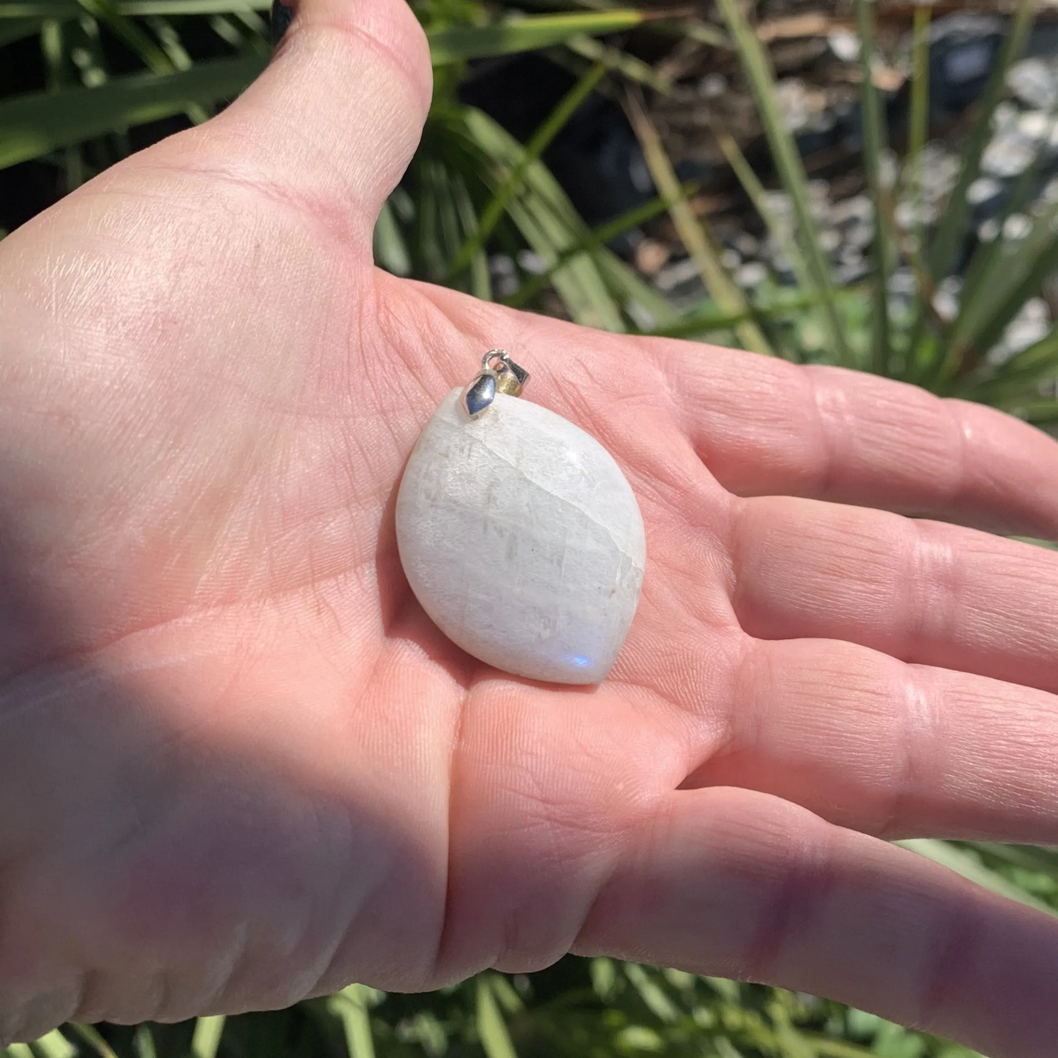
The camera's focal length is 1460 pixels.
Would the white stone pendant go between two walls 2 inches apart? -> Yes
